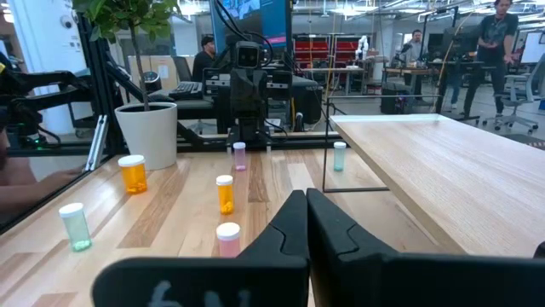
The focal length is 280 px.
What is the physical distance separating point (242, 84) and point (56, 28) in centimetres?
396.9

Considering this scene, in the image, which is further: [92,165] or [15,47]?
[15,47]

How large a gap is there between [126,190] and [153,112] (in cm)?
17.0

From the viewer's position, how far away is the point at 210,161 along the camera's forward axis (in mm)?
688

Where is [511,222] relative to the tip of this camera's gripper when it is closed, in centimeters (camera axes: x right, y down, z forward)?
(13.5, 2.3, 6.0)

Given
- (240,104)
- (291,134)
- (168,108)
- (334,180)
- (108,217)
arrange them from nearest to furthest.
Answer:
(108,217) < (334,180) < (168,108) < (240,104) < (291,134)

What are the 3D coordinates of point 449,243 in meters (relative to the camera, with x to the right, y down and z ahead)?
(0.101, 0.051, 0.160)

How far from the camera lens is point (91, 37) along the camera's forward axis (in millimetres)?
542

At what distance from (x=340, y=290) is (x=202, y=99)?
1217mm

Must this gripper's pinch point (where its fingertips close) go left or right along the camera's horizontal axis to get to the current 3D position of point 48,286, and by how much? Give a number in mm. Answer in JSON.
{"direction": "left", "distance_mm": 272}

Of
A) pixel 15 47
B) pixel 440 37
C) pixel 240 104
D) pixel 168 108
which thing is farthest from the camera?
pixel 440 37

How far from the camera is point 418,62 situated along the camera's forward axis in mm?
4450

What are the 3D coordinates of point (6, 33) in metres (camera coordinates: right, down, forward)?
(-3.025, -1.362, 3.084)

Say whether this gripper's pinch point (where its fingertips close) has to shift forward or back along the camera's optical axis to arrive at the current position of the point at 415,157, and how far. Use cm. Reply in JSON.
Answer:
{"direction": "forward", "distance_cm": 17.1}

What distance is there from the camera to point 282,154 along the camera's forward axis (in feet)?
2.392

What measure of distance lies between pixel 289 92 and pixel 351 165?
0.223 meters

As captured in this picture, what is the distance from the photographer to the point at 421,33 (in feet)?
14.094

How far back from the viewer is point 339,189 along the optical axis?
1.754 ft

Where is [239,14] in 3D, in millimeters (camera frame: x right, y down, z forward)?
(-156, -606, 1181)

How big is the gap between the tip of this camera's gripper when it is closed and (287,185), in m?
0.449

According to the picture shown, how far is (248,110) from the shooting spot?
72.5 centimetres

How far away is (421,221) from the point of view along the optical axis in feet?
0.622

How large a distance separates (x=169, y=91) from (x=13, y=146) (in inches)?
24.55

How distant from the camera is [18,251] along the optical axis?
373 mm

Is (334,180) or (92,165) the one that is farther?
(92,165)

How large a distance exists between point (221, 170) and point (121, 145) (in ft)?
1.044

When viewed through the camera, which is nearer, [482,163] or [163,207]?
[482,163]
